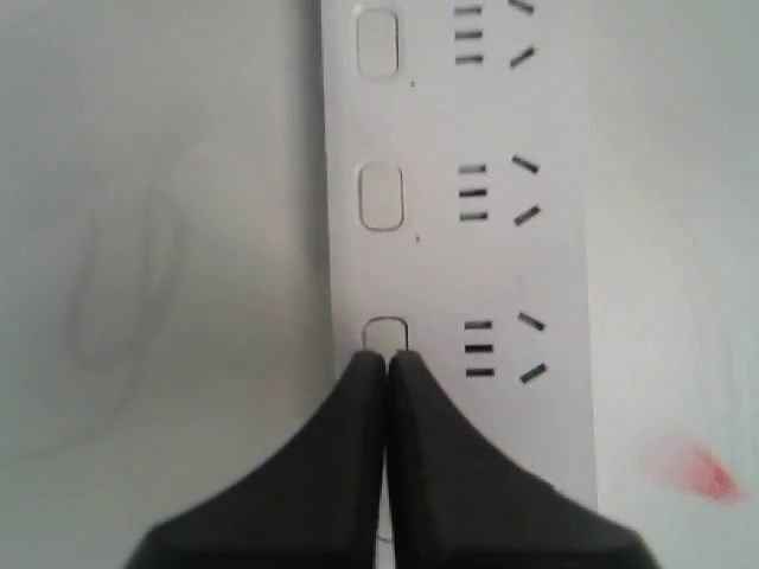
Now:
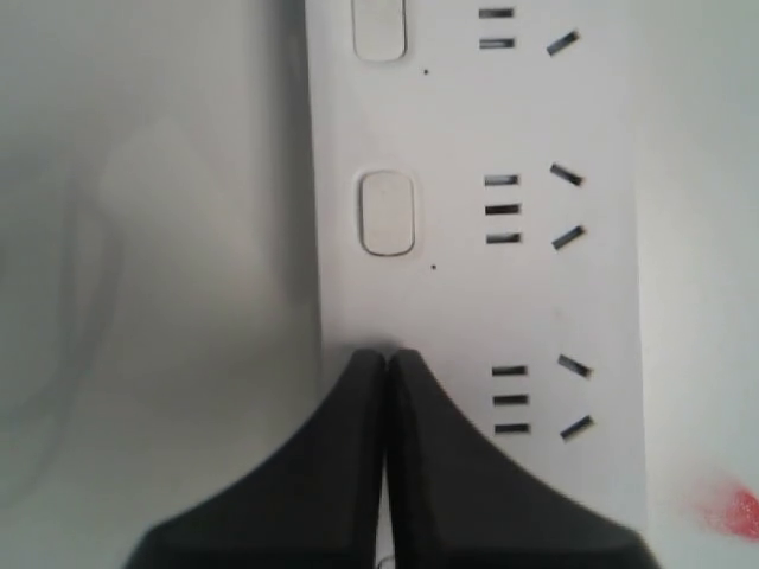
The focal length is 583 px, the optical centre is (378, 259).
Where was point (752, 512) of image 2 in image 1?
[713, 473]
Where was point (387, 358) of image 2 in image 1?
on the gripper
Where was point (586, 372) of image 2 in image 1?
[541, 327]
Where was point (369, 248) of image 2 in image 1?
[367, 224]
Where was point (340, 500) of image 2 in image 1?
on the gripper
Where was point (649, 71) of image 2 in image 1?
[606, 88]
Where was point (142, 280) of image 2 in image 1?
[199, 257]
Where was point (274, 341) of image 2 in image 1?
[297, 308]
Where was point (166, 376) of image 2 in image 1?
[214, 332]
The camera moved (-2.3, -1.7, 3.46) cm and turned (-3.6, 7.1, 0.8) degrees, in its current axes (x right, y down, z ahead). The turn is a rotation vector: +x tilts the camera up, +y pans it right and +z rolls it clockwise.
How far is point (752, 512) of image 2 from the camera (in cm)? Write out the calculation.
Match in image 1: (713, 473)
Lens distortion: small
Corrected for the turn = (713, 473) rotated by (3.6, -7.1, -0.8) degrees = (620, 417)
Parallax in x = 620 - 752 = -132 px
Pixels from centre = 620 - 378 = 242 px
Depth = (focal length * move right - pixels from centre * move ahead) / parallax = (583 * (-2.3) - 242 * 3.46) / (-132) = (-1340.9 - 837.32) / (-132) = -2178.22 / (-132) = 16.5 cm
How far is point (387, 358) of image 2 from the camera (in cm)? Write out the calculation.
Match in image 1: it moves with the camera, so can't triangulate
Depth by eye ~ 12.2 cm
